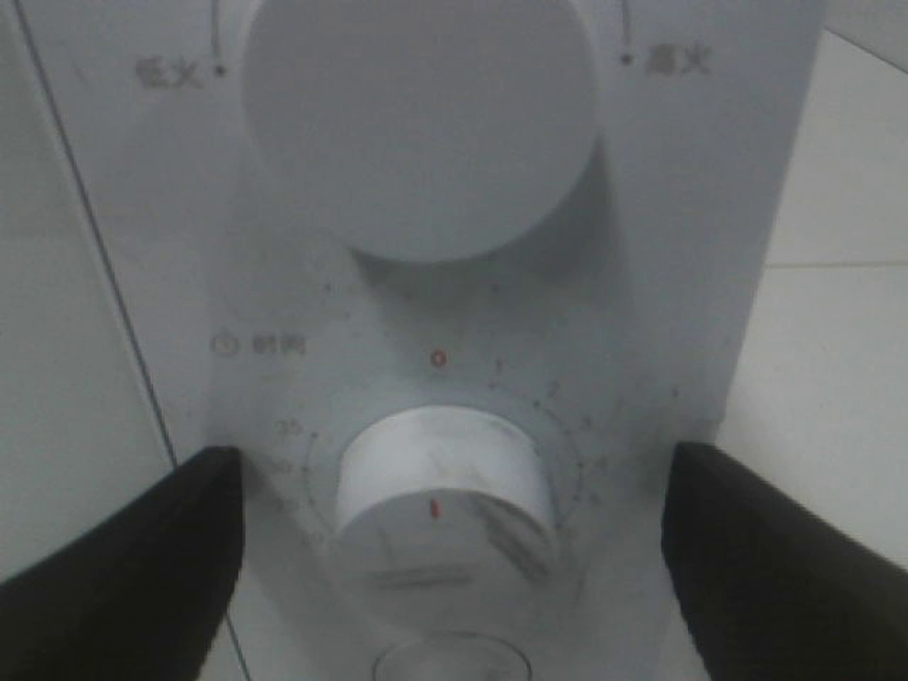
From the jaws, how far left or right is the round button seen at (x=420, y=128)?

left by 0.004 m

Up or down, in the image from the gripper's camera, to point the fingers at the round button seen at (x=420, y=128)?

up

